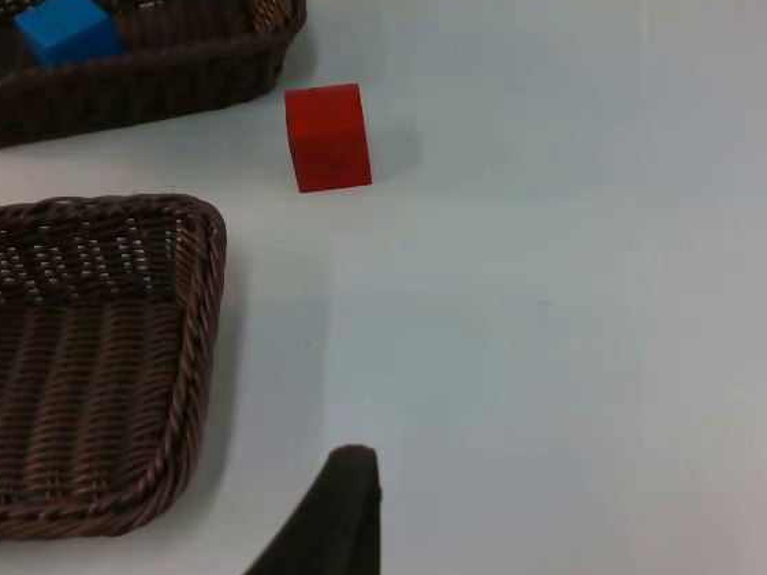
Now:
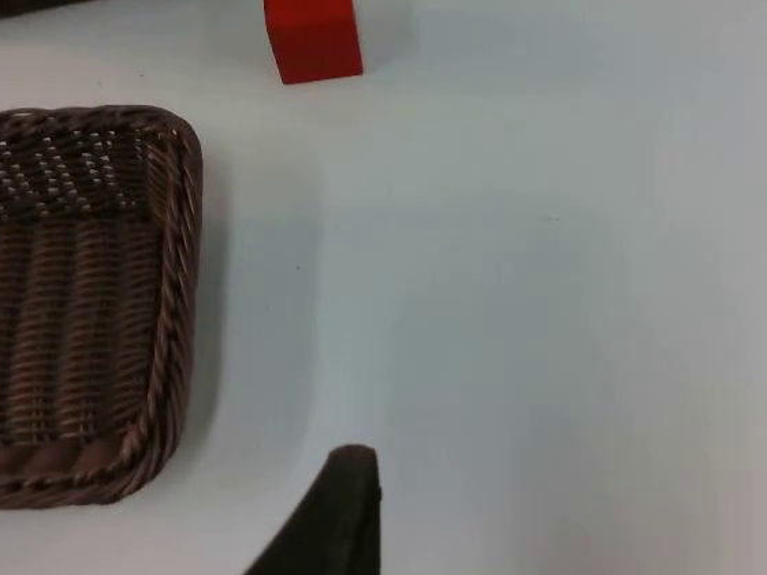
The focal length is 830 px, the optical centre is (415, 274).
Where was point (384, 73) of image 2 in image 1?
[392, 183]
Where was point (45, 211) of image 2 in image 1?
[76, 293]
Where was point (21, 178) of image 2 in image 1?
[58, 260]
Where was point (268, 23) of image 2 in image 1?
[289, 135]
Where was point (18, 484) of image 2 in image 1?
[34, 515]
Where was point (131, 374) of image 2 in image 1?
[146, 435]
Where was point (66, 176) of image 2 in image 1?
[99, 260]
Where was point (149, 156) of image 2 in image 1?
[178, 239]
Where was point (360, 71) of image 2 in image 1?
[369, 181]
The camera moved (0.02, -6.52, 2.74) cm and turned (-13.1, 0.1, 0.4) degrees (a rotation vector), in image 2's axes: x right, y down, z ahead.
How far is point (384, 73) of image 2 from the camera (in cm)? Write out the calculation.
Same point in image 1: (392, 183)
Lens distortion: small
Without the rotation = (392, 183) rotated by (13.1, -0.1, -0.4) degrees = (388, -17)
Shift in y = -17 - 73 = -90 px
Pixels from centre = -17 - 274 = -291 px
Depth = (focal length * move down - pixels from centre * move ahead) / shift = (830 * (-6.52) - (-291) * 2.74) / (-90) = (-5411.6 - (-797.34)) / (-90) = -4614.26 / (-90) = 51.3 cm
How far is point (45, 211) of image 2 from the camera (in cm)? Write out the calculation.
Same point in image 1: (76, 293)
Lens distortion: small
Without the rotation = (76, 293) rotated by (13.1, -0.1, -0.4) degrees = (67, 103)
Shift in y = 103 - 211 = -108 px
Pixels from centre = 103 - 274 = -171 px
Depth = (focal length * move down - pixels from centre * move ahead) / shift = (830 * (-6.52) - (-171) * 2.74) / (-108) = (-5411.6 - (-468.54)) / (-108) = -4943.06 / (-108) = 45.8 cm
